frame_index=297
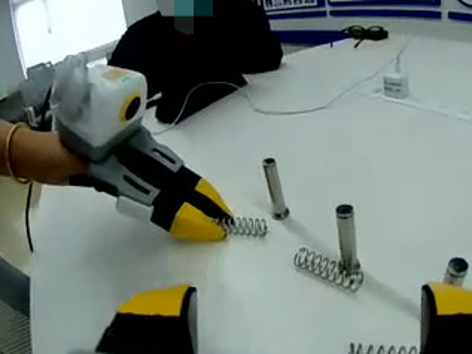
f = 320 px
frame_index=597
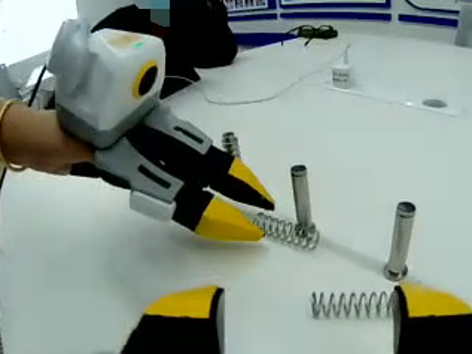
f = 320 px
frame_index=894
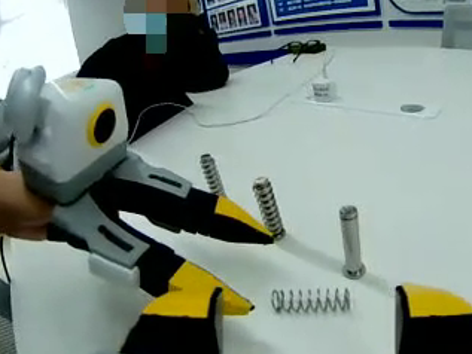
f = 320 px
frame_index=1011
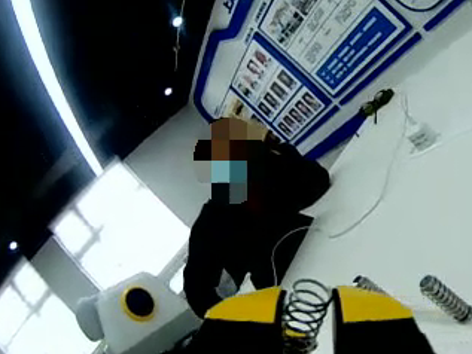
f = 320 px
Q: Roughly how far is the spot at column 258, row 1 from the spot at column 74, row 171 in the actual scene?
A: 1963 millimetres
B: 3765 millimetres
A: B
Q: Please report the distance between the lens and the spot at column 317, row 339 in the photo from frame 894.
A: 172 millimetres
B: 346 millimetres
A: A
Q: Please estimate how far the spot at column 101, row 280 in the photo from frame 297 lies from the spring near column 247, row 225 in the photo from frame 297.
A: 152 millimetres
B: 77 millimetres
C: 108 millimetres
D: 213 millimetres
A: A
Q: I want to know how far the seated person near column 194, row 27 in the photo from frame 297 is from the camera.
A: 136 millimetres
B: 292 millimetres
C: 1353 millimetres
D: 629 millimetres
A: D
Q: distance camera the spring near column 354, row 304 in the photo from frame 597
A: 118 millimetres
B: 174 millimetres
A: B
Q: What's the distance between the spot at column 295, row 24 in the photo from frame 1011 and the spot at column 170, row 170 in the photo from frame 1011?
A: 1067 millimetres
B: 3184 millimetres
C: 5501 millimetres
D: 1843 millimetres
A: B
